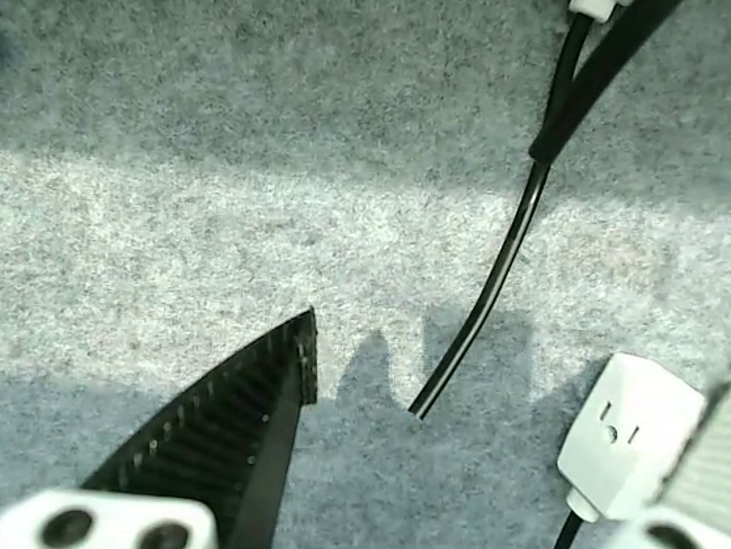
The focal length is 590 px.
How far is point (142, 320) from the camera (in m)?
0.198
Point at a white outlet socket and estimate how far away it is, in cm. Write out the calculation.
Location: (624, 435)
Opposite edges: (581, 515), (664, 369)
Span in pixels = sqrt((664 - 581)^2 + (515 - 369)^2) = 168 px
Real span ≈ 5.8 cm
Distance = focal length * real span / span in pixels = 590 * 5.8 / 168 = 20.4 cm
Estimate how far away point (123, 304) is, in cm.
19.6
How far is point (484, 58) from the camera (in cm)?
17.7
